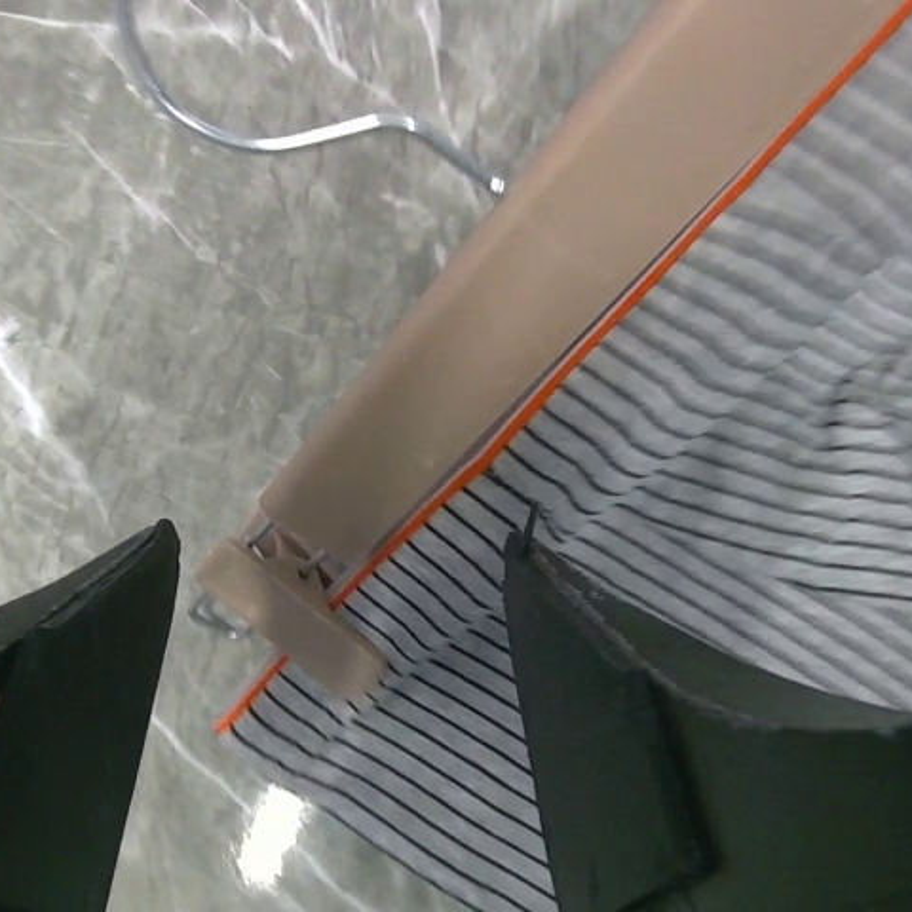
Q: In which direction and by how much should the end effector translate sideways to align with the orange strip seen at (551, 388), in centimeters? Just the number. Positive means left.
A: -4.6
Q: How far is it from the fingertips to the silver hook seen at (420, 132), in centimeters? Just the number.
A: 15.1
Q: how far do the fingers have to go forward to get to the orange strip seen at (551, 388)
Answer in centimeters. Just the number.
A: 3.6
